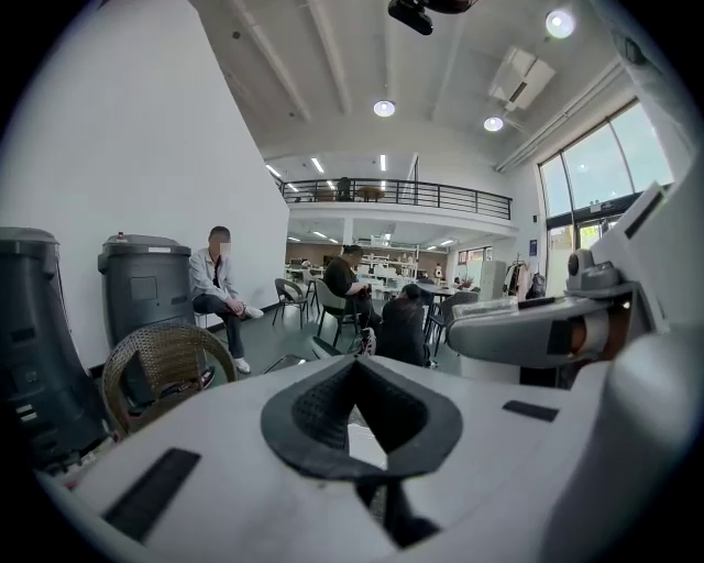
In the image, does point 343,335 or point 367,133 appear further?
point 367,133

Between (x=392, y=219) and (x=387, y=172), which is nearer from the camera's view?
(x=392, y=219)

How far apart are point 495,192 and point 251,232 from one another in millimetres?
6484

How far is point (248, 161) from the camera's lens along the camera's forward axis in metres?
1.673

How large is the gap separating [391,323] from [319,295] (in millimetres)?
797

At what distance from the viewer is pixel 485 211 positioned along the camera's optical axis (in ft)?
13.028

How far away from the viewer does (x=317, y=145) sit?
14.652 ft

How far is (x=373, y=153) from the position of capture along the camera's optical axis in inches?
176.56

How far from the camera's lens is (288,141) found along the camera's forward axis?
4361mm

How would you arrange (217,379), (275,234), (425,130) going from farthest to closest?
1. (425,130)
2. (275,234)
3. (217,379)

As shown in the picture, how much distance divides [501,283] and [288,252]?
8.238m

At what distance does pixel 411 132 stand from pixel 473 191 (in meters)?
2.537

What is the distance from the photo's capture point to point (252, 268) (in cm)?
212.6

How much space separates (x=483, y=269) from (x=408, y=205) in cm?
340.6

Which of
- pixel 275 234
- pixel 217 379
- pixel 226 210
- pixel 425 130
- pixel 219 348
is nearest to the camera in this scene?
pixel 219 348

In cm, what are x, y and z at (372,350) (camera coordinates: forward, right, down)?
(131.6, 16.8, 60.5)

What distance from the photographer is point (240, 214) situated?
5.807ft

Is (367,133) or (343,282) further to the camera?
(367,133)

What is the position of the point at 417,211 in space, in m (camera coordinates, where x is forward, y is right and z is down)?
(4.004, 1.701, -1.732)

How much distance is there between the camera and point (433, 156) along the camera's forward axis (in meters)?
4.150

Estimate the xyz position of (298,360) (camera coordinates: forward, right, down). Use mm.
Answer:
(498, -175, 270)

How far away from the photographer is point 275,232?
2.595 metres

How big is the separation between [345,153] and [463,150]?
386.4cm
